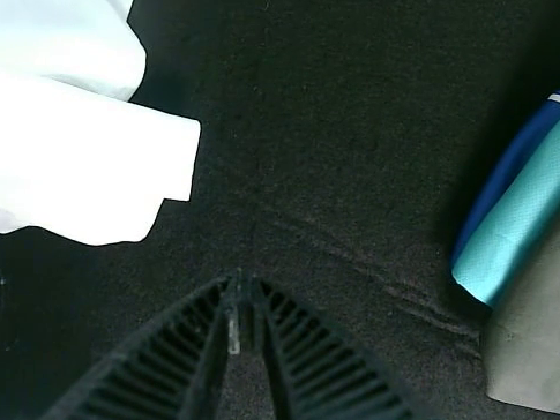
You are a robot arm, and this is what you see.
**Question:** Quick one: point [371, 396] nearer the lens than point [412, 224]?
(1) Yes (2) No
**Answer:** (1)

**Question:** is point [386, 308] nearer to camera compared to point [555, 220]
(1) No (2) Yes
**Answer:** (1)

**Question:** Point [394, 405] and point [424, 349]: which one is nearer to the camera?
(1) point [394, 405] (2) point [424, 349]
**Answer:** (1)

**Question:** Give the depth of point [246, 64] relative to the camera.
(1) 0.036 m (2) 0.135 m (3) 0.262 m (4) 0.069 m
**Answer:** (3)

